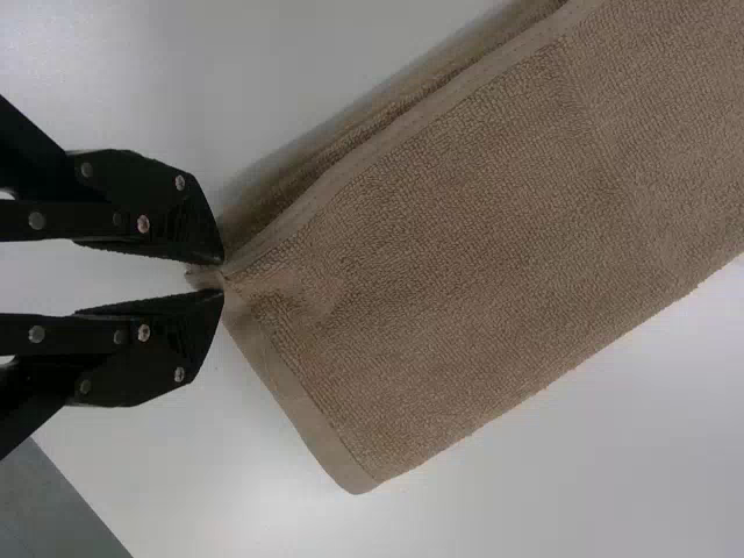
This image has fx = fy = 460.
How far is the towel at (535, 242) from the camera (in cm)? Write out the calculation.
Real size ≈ 17.2 cm
Edges: (417, 61), (603, 346)
Size in the image = sqrt((603 - 417)^2 + (346 - 61)^2) = 340 px
Distance = focal length * real size / size in the image = 460 * 17.2 / 340 = 23.3 cm
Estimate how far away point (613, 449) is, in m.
0.28
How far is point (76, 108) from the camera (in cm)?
18.4
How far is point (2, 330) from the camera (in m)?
0.10
